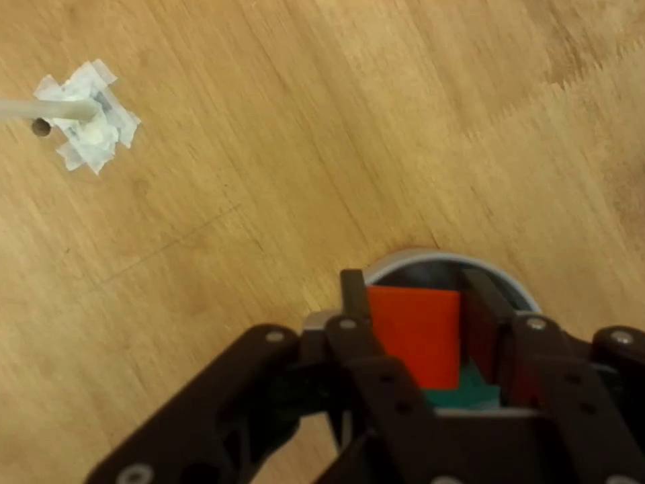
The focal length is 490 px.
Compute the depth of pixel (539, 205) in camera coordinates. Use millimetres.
242mm
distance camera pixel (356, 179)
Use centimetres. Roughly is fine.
24cm
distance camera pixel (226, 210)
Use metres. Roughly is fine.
0.24m
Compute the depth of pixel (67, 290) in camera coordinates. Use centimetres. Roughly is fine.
25cm
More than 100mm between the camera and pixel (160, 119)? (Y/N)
Y
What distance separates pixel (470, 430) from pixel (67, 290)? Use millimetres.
227mm
